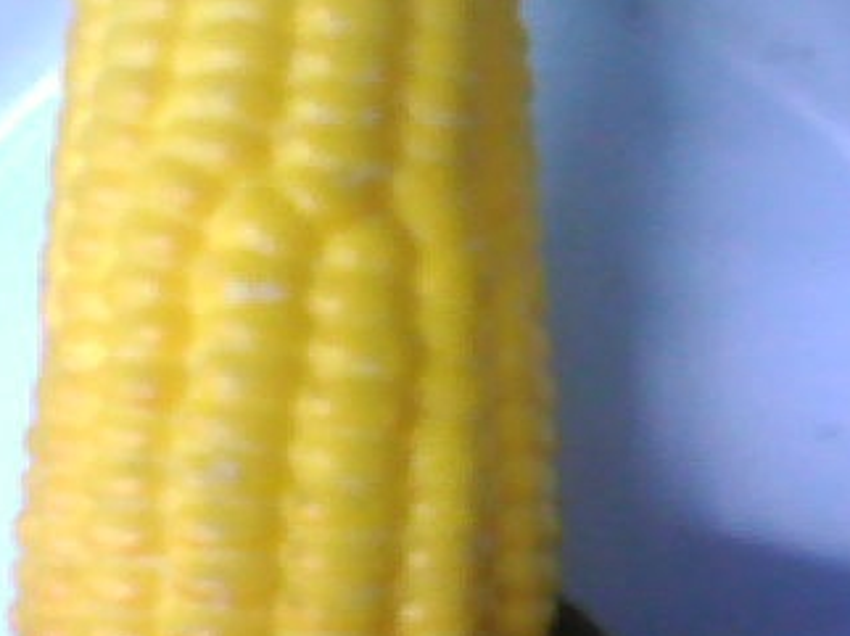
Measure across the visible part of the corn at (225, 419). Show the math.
Physical span ≈ 4.0 cm
Edges: (39, 418), (545, 421)
Apparent span = sqrt((545 - 39)^2 + (421 - 418)^2) = 506 px
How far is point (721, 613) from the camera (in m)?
0.13
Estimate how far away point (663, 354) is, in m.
0.14
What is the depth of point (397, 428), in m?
0.09
